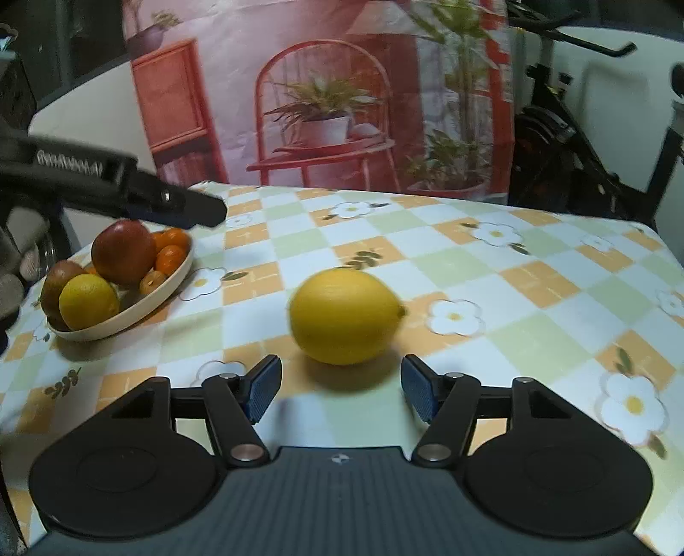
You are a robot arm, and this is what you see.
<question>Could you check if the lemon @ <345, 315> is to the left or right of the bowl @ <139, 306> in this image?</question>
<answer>right</answer>
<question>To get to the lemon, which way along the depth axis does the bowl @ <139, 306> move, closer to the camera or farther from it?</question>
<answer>closer</answer>
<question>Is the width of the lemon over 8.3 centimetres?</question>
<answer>no</answer>
